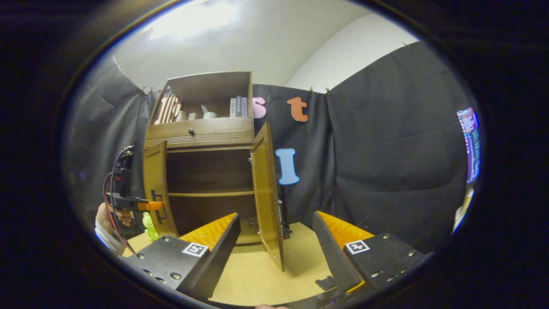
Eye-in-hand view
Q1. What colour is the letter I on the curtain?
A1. The letter I is blue.

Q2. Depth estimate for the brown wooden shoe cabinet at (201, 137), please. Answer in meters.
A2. About 0.542 metres.

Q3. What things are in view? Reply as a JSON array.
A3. ["wooden cabinet", "gripper jaws", "dark curtains", "decorative letters", "screen", "hand", "ceiling light", "books"]

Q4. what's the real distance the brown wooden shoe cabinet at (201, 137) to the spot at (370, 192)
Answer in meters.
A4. About 1.122 metres.

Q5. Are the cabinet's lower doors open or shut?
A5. Open

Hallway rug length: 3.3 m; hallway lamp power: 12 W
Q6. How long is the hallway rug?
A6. 3.3 m

